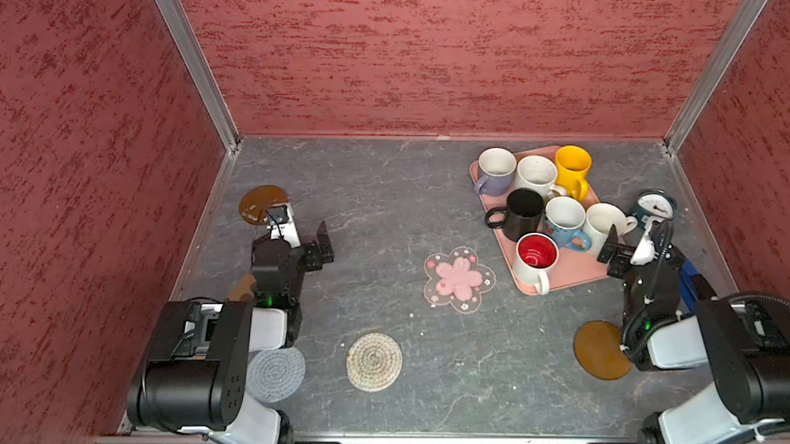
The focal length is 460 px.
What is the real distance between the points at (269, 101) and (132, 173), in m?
0.400
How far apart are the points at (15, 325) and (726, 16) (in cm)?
137.0
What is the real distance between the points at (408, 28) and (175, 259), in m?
0.727
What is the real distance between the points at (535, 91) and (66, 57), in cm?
92.1
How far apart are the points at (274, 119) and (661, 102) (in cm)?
100.5
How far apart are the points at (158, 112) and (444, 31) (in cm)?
62.2
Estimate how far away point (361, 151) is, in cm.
122.0
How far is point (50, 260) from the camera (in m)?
0.687
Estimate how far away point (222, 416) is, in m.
0.451
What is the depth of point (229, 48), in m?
1.065
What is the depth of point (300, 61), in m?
1.081
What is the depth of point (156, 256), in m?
0.959
